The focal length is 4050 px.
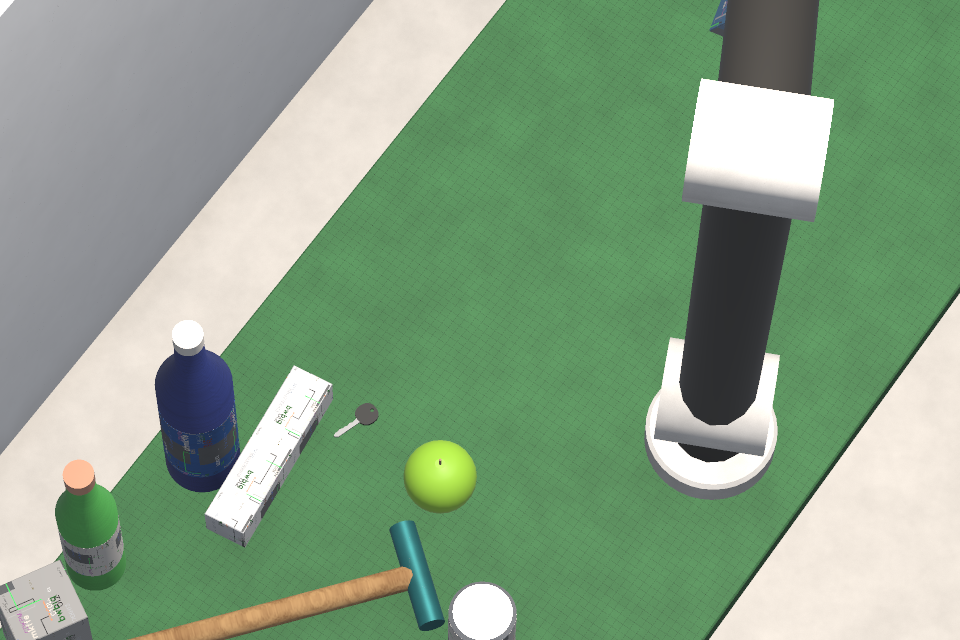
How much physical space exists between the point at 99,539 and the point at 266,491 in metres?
0.201

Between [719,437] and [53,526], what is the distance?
3.434ft

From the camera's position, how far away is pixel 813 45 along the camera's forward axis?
344.0cm

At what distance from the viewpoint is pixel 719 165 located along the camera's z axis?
3289 mm

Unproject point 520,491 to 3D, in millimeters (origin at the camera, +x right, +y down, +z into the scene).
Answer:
(41, 173, 4097)

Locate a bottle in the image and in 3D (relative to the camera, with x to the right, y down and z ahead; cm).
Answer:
(89, 529), at (-37.7, 20.2, 391.1)

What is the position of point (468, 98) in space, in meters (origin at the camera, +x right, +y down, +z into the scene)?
(-0.012, -0.234, 4.284)

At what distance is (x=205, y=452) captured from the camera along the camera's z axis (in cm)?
400.0

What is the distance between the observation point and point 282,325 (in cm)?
417.1

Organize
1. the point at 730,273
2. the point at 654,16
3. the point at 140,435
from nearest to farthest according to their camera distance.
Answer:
the point at 730,273 < the point at 654,16 < the point at 140,435

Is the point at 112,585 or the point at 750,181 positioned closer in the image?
the point at 750,181

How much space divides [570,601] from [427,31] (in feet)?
3.819

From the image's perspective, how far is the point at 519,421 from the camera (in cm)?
412.9

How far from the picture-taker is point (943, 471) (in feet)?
15.652

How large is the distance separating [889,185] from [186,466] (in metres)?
0.805

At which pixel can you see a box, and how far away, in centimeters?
(269, 456), 406.6 centimeters

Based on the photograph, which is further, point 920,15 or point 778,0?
point 920,15

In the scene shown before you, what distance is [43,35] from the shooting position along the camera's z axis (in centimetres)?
415.1

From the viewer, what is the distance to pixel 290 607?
13.170 feet
